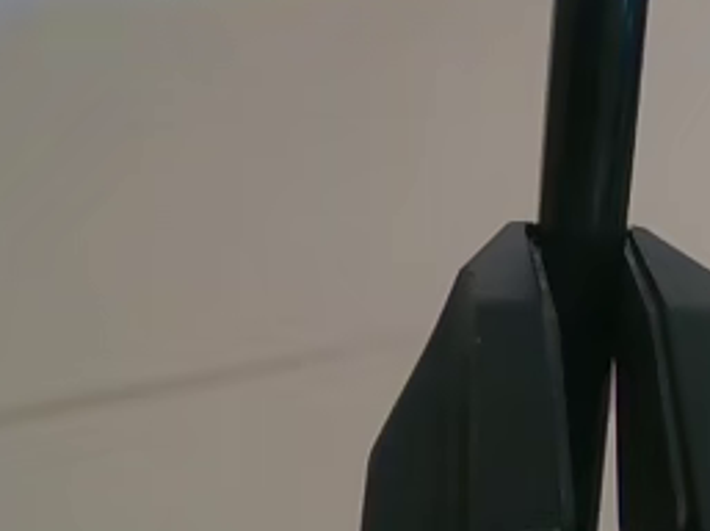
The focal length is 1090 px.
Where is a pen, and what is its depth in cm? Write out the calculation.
Position in the image: (598, 37)
Edge pixels: (552, 56), (640, 63)
Size in pixels = √((640 − 552)² + (63 − 56)²) = 88 px
Physical size ≈ 1.0 cm
Distance from the camera = focal length × physical size / size in pixels = 1090 × 1.0 / 88 = 12.4 cm
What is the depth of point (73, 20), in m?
0.93
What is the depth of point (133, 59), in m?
0.82
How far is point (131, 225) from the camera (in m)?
0.58
